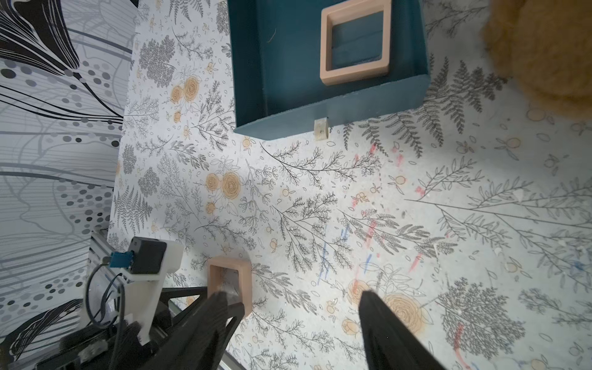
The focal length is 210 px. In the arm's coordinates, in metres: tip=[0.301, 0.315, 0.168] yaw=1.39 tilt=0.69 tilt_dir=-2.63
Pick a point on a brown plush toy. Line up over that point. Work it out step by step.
Brown plush toy: pixel (537, 34)
Spot straight below the gripper: (358, 241)
Offset right in the picture ≈ 0.118 m
Offset up in the picture ≈ 0.138 m
Picture right, in the arm's axes = (cos(yaw), sin(yaw)) = (cos(1.39), sin(1.39)) = (0.180, 0.984)
Picture up, in the arm's axes = (-sin(yaw), cos(yaw)) = (-0.984, 0.180)
Move = offset right * picture right + offset up * picture up = 0.118 * (0.180, 0.984) + 0.138 * (-0.984, 0.180) = (-0.115, 0.141) m
Goal = tip + move = (0.301, 0.315) + (-0.115, 0.141) = (0.186, 0.456) m
Length of the move = sqrt((-0.115)^2 + 0.141^2) = 0.182 m
Already lined up (within 0.02 m)? 0.182 >= 0.02, so no
